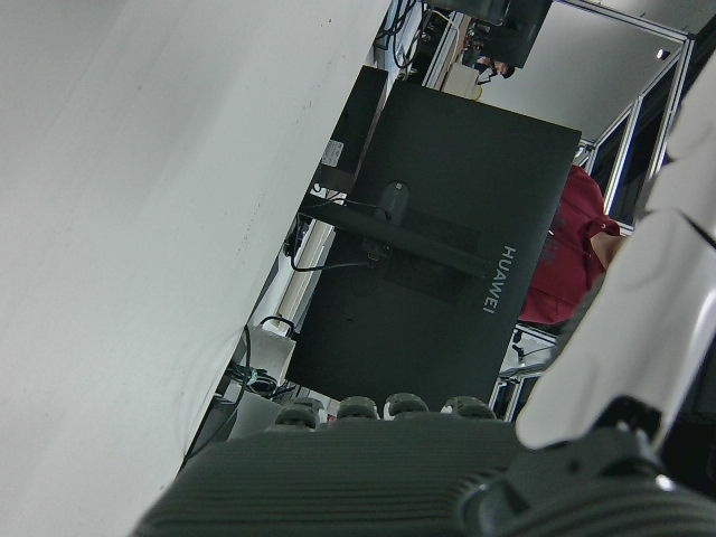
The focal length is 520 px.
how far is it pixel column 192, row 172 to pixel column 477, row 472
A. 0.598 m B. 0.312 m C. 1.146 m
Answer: B
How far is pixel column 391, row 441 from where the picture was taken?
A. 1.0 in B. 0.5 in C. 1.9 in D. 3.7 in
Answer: D
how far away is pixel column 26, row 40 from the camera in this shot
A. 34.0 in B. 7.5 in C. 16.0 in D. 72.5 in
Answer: B
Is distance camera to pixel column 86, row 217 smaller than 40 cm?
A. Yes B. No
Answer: A
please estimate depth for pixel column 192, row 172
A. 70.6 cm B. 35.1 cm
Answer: B
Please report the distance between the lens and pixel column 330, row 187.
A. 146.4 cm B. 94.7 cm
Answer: B
